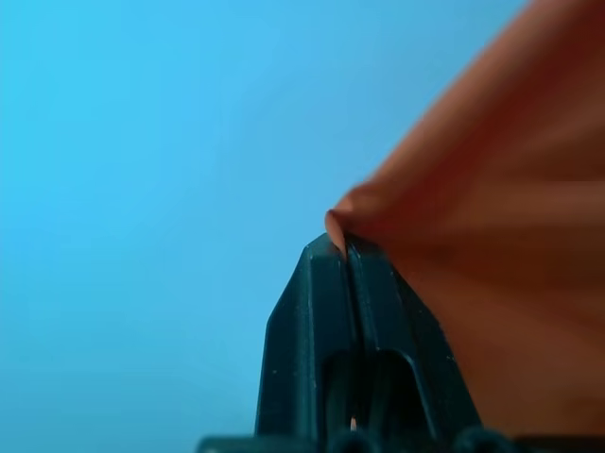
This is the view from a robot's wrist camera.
Give me the range from the camera to the spot at (391, 280). Tell me briefly.
About 7 centimeters.

Estimate depth: the spot at (374, 310). Tell me briefly.
It's about 7 centimeters away.

Tell me how far it is between the spot at (283, 370) and the spot at (374, 310). Tell me briefly.
The distance is about 2 centimeters.

How far from the camera would you say the spot at (283, 370) is? Tell me briefly.
6 centimeters or so.

What's the camera depth reading for the spot at (359, 286)? Tell me briefly.
7 centimeters or so.

